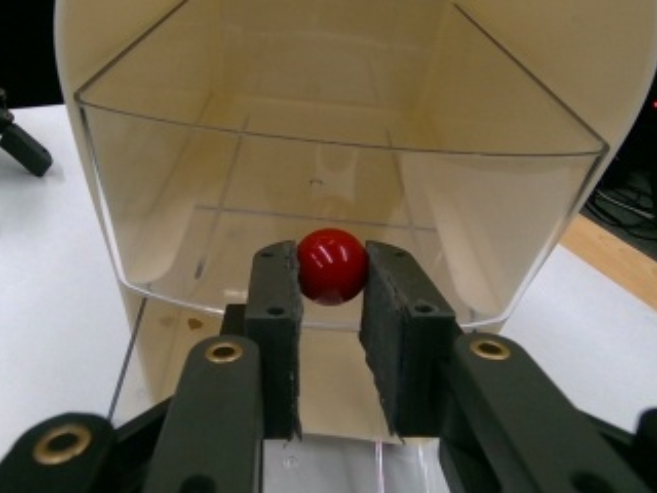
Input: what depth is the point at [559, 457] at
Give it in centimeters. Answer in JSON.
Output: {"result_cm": 5.1}
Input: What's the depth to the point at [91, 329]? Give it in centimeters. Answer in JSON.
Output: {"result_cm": 24.2}
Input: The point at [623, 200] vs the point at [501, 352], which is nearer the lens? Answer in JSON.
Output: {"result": "point at [501, 352]"}
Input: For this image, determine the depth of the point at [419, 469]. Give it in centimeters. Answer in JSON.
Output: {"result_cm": 21.0}
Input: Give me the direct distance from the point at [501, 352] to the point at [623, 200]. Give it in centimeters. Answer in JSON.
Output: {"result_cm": 205.3}
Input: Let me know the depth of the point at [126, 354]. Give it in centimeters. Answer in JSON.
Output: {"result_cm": 23.4}
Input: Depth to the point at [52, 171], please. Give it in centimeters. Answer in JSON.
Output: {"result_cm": 35.3}
